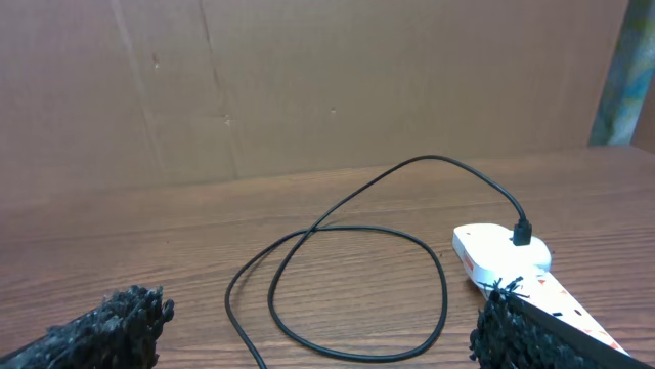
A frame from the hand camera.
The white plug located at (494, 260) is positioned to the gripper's right.
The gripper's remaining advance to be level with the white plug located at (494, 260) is seven inches.
